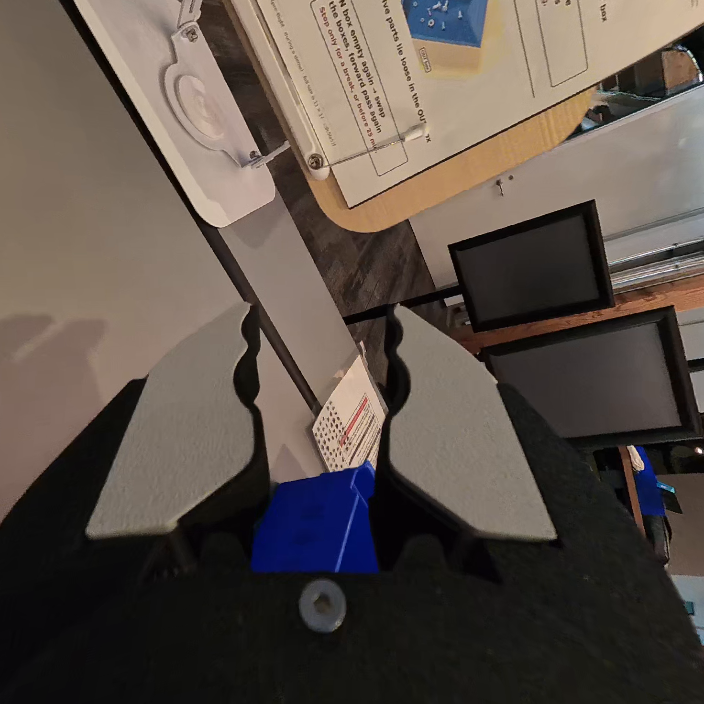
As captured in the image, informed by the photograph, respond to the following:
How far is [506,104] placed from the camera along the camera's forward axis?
0.996ft

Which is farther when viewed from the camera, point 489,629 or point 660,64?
point 660,64

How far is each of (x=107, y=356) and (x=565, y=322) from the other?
296.8 cm

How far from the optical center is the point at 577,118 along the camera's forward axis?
31.5cm

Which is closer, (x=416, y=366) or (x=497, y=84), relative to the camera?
(x=416, y=366)

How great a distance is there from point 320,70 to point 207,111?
0.571 ft

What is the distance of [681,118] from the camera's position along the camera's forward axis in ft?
10.006

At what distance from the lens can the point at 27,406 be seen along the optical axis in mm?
213

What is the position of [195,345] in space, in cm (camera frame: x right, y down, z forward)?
(-4.2, -0.2, 10.0)

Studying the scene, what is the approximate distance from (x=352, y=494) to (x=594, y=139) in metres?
3.980

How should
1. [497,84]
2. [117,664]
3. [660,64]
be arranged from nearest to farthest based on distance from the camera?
[117,664] → [497,84] → [660,64]

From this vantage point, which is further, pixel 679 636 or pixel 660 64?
pixel 660 64

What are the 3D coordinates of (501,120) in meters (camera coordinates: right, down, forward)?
(0.118, -0.185, 0.309)

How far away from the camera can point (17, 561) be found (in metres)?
0.054

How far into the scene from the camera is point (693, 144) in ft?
10.296

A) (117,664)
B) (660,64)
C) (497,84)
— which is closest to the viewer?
(117,664)

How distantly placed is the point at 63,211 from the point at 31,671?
297 mm

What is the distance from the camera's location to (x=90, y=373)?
24.7cm

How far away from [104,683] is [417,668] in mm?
35

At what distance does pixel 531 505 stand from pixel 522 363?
0.789 m

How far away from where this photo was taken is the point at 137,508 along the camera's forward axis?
6.2 cm

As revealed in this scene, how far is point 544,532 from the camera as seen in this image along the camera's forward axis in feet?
0.213

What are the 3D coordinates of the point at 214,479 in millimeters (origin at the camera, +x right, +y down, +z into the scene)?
(-25, 22, 67)
